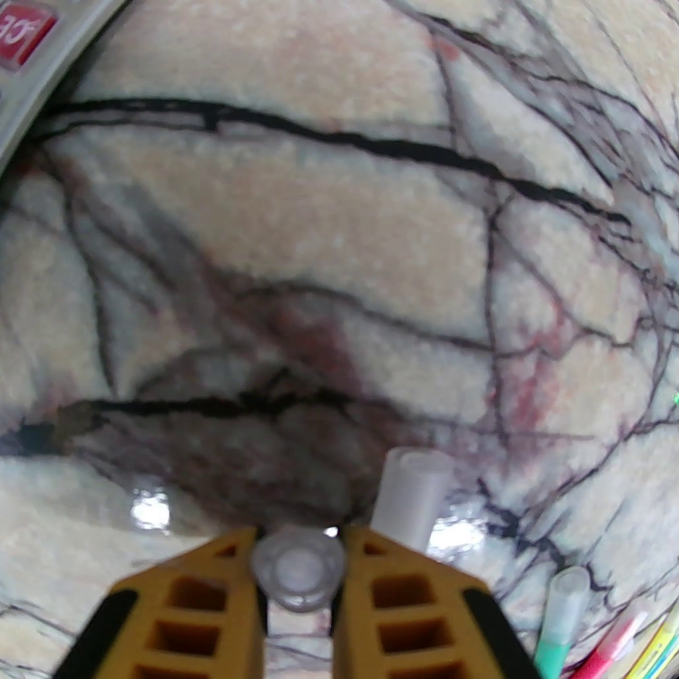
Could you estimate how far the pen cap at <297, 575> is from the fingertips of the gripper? I estimate 3.1 centimetres.
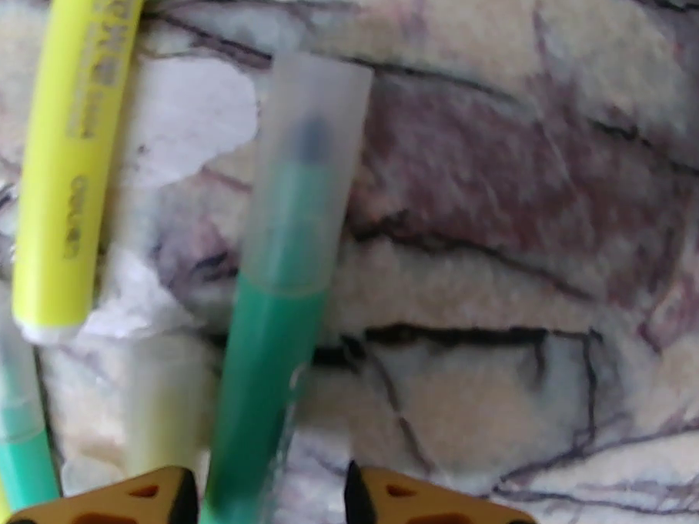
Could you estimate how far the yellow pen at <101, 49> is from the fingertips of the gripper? I estimate 7.9 centimetres.
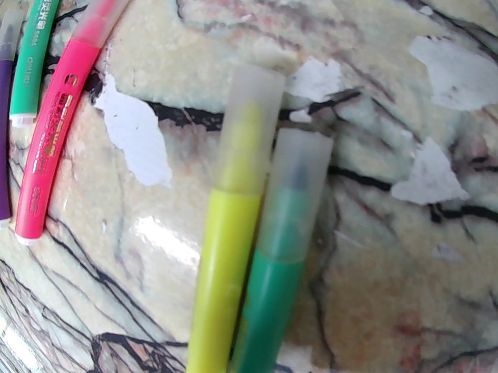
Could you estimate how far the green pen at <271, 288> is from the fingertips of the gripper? I estimate 2.8 centimetres.
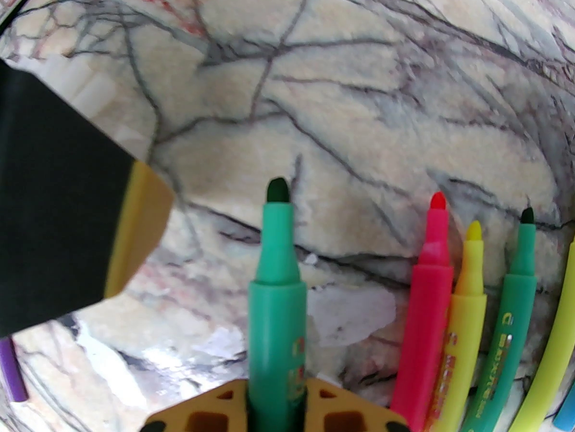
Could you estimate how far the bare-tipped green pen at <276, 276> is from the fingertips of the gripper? I estimate 3.6 centimetres.
